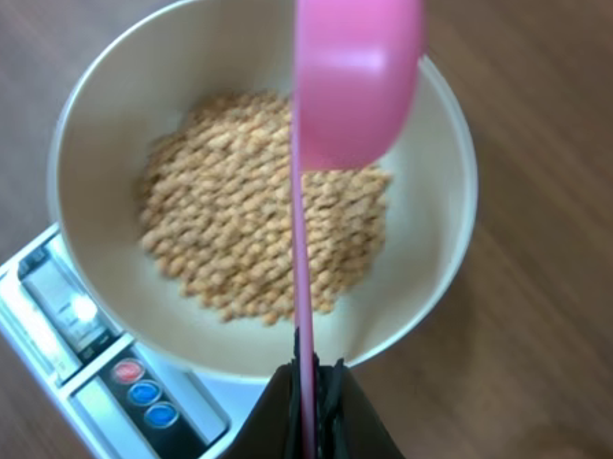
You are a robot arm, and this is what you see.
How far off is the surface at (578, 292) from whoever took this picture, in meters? approx. 0.282 m
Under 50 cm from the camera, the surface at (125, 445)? yes
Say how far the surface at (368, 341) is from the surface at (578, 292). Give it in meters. approx. 0.186 m
